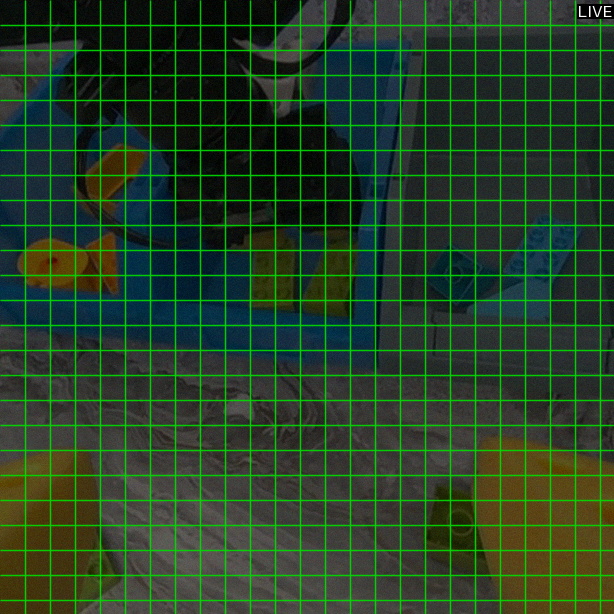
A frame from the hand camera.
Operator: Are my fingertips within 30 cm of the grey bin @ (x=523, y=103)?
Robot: no
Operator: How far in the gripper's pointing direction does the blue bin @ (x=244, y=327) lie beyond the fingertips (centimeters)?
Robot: 24.5 cm
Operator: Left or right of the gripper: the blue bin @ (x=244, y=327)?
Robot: left
